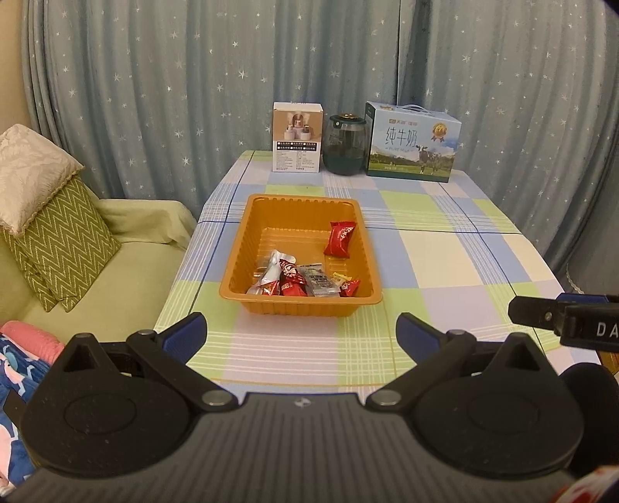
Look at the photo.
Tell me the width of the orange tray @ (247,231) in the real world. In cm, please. I'd say 22.0 cm.
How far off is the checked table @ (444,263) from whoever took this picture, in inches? That's 20.5 in.
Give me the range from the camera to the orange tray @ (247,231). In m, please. Roughly 0.486 m from the viewpoint.
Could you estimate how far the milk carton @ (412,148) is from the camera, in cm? Looks like 75.6 cm.
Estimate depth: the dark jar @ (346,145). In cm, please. The dark jar @ (346,145) sits about 75.6 cm away.
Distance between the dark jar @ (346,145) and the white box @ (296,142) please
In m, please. Approximately 0.135 m.
